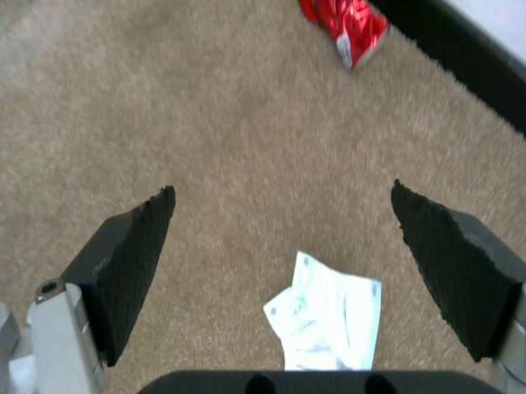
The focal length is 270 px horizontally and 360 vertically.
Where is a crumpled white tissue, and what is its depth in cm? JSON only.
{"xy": [326, 320], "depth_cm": 25.9}
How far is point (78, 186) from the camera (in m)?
0.332
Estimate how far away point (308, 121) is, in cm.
33.1
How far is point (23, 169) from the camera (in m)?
0.342
